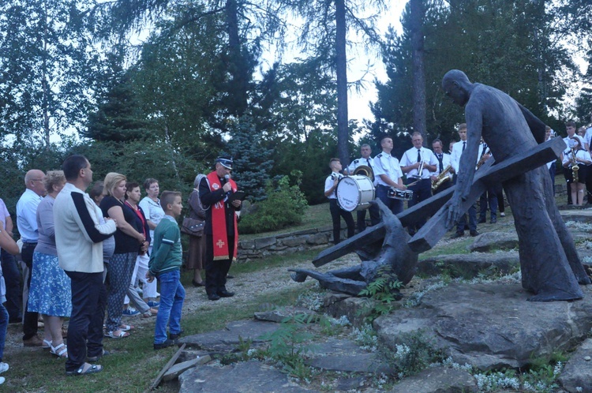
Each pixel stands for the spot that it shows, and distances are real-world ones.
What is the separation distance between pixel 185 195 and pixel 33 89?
1207 centimetres

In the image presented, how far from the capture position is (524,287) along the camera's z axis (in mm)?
4672

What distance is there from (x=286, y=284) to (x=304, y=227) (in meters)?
4.43

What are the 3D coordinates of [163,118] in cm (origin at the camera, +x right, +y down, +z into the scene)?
(-593, -349, 2364)

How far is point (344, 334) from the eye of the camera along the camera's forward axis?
4922 mm

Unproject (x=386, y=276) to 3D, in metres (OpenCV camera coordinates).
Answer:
(0.85, 0.75, 4.96)

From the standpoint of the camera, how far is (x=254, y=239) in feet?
36.6

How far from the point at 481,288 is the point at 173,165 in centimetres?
735

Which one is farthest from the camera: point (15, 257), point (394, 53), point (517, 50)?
point (517, 50)

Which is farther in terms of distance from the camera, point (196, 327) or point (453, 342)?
point (196, 327)

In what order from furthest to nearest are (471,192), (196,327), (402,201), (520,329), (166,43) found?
1. (166,43)
2. (402,201)
3. (196,327)
4. (471,192)
5. (520,329)

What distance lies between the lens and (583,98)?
33.8 meters

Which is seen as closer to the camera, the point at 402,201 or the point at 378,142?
the point at 402,201

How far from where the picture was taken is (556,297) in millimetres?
4289

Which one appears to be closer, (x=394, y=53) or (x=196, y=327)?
(x=196, y=327)

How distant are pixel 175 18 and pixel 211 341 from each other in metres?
17.4

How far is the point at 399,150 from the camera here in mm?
29766

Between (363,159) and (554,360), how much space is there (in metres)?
7.63

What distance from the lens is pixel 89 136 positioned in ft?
62.5

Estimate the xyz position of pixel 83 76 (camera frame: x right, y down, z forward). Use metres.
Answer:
(-8.30, -4.70, 20.56)

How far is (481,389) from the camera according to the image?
3330 millimetres

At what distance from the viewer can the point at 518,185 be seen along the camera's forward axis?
450 cm

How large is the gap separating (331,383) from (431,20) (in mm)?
20367
